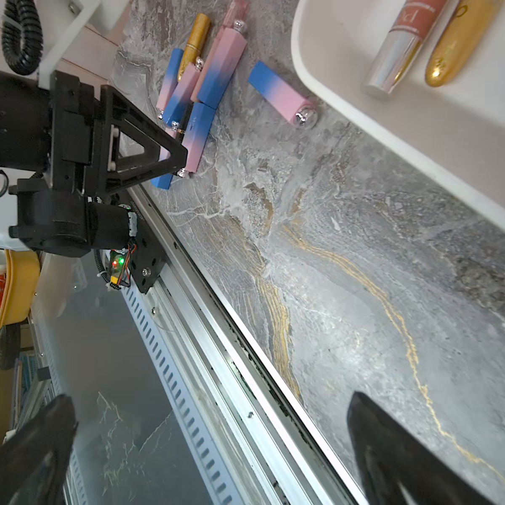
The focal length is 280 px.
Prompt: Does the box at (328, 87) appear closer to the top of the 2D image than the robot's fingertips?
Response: Yes.

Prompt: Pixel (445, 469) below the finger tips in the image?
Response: Yes.

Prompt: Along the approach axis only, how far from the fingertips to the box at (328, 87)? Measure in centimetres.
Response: 12.5 centimetres.

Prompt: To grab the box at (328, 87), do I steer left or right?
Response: Right.

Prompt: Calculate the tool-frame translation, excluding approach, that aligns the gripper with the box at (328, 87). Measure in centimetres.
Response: 6.5 centimetres to the right, then 9.3 centimetres up.

